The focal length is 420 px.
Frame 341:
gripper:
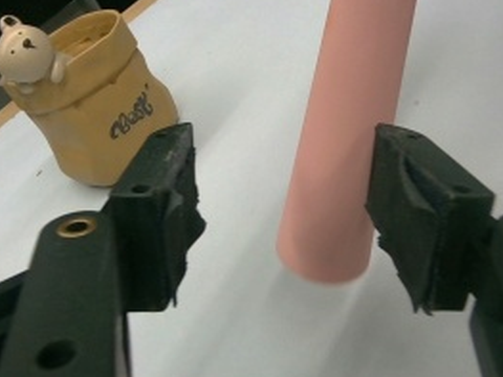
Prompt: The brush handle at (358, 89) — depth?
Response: around 12.9 centimetres

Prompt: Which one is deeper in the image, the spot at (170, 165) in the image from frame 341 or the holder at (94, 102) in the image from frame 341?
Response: the holder at (94, 102) in the image from frame 341

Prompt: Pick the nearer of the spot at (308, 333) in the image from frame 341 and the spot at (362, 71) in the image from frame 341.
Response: the spot at (362, 71) in the image from frame 341

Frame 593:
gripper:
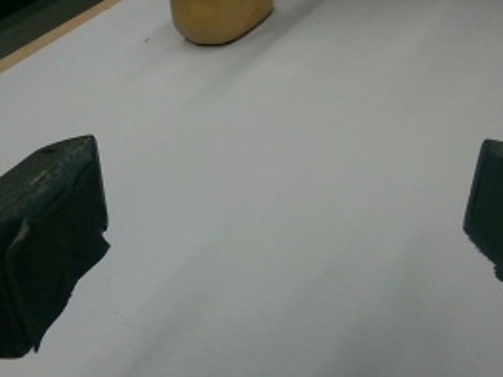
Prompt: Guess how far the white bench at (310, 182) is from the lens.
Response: around 19.7 centimetres

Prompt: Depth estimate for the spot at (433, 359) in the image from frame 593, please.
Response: around 13.1 centimetres

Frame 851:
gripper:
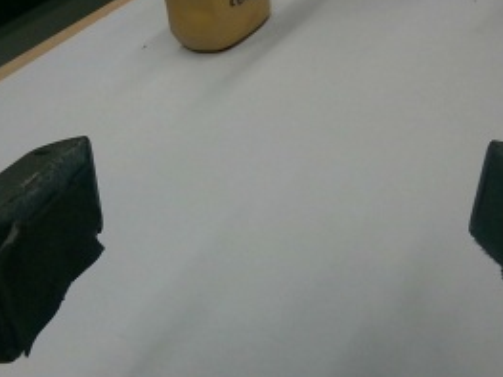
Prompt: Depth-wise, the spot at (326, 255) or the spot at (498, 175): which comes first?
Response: the spot at (498, 175)

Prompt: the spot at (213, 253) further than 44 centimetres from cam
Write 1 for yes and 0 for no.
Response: 0

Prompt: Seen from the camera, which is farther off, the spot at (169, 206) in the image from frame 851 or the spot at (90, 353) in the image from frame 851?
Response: the spot at (169, 206) in the image from frame 851

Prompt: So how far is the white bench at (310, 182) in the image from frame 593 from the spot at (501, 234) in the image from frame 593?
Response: around 11.6 centimetres

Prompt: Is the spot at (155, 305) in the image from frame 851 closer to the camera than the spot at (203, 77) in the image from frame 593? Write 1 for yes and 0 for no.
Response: 1

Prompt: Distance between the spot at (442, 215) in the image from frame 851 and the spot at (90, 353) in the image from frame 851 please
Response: around 15.1 centimetres

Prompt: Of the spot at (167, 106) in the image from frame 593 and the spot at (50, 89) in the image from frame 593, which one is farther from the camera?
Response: the spot at (50, 89) in the image from frame 593

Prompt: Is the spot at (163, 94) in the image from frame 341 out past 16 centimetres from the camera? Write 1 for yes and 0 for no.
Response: 1

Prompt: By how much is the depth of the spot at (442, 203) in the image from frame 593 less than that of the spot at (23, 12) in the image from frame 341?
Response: 142.2 centimetres

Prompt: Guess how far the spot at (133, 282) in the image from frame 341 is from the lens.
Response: around 8.5 centimetres

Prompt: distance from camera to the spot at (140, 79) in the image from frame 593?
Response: around 31.3 centimetres

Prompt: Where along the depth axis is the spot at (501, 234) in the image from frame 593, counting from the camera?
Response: around 8.4 centimetres

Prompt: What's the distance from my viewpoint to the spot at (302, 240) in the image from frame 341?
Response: around 14.0 centimetres

